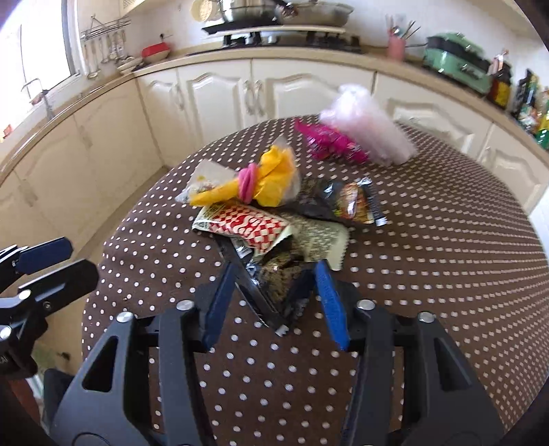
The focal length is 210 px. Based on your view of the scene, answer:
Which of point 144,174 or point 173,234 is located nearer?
point 173,234

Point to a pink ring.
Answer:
(247, 183)

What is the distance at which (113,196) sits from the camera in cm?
100.4

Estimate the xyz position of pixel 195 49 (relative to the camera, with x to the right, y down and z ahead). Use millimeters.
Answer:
(-592, -1196, 1146)

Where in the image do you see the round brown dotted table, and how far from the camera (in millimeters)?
[428, 274], 125 millimeters

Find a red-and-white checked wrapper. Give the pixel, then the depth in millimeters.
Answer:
(247,225), 141 millimeters

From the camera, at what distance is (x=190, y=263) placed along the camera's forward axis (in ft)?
0.46

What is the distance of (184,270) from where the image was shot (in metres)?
0.14

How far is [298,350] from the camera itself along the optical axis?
0.331 feet

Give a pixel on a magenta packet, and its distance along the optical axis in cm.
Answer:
(329, 142), 19.9 cm

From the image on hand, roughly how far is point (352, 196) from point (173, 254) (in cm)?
14.5

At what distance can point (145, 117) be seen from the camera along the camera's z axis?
3.394 feet

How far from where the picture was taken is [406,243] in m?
0.14

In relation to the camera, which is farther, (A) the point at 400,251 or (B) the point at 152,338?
(A) the point at 400,251

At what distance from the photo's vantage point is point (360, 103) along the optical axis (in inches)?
6.60

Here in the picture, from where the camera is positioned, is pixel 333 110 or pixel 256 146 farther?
pixel 256 146

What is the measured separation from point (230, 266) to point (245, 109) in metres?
0.77

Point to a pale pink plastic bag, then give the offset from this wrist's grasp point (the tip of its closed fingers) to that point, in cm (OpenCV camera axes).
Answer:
(367,126), offset (8.4, -11.5, 4.4)

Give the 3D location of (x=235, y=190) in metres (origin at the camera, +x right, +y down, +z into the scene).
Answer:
(-0.028, -0.015, 0.149)

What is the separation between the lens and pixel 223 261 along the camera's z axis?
14.2 cm

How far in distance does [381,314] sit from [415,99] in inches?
24.58

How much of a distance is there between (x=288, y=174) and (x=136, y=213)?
151 mm
